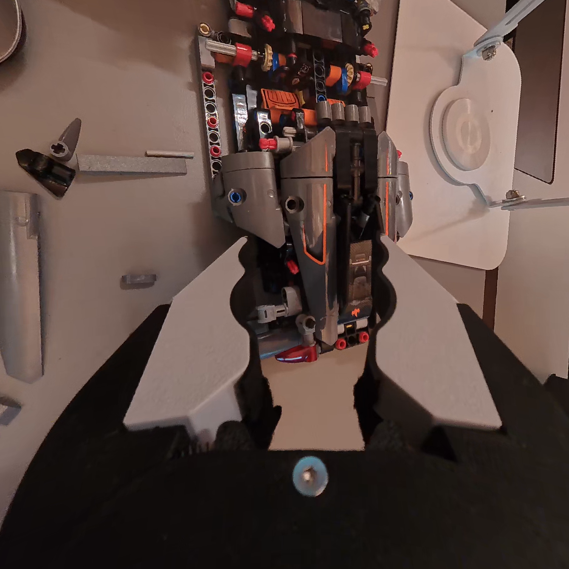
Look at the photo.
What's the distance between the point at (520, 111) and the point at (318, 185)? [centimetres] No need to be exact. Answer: That's roughly 31 cm.
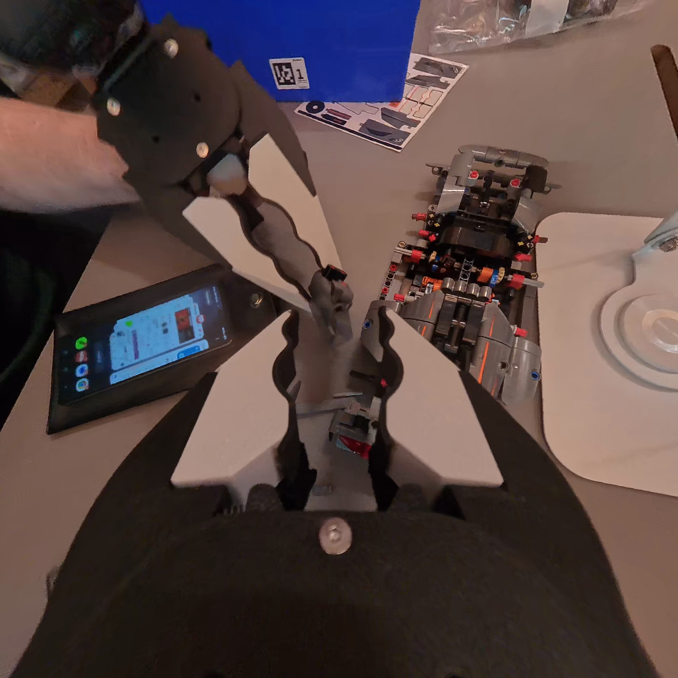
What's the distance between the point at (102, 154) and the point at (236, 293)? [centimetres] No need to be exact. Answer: That's roughly 13 cm.
